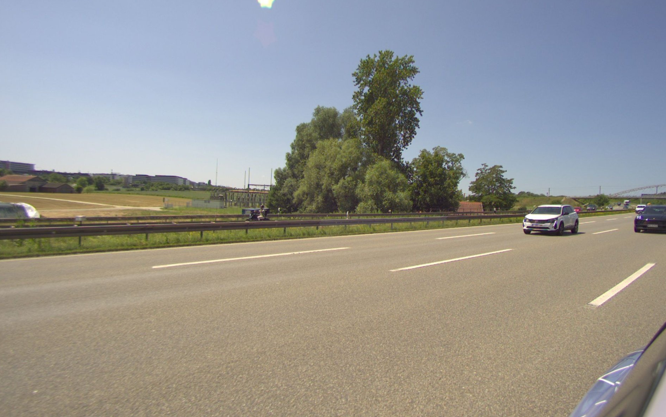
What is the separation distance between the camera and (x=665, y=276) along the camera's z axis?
300 inches

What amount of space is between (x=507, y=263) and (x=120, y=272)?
927cm

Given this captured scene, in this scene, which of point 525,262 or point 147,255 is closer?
point 525,262

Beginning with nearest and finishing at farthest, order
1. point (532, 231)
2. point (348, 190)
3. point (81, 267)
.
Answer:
point (81, 267), point (532, 231), point (348, 190)

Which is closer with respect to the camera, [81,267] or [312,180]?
[81,267]

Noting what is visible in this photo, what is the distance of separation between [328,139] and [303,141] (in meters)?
5.25

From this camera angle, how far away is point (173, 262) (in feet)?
30.0

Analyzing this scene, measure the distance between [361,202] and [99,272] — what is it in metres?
42.5

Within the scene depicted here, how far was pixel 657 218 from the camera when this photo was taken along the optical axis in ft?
68.1

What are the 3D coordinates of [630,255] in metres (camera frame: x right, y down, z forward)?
(9.12, 1.38, 10.89)

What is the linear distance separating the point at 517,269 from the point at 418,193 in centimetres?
5990

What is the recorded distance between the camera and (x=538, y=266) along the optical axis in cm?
888

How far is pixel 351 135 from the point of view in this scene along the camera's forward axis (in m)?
69.7

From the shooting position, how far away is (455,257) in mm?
10343

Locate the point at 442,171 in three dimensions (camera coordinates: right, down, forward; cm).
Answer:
(2015, -657, 6496)

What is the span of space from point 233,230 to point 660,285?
13.6 metres

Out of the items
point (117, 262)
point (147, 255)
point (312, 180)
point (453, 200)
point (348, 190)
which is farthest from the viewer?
point (453, 200)

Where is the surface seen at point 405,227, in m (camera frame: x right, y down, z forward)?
(4.59, 1.12, 22.27)

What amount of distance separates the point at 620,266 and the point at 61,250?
15614 millimetres

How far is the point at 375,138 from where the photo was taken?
6335cm

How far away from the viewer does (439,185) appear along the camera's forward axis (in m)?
62.1

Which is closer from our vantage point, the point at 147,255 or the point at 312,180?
the point at 147,255

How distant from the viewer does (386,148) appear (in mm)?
60466
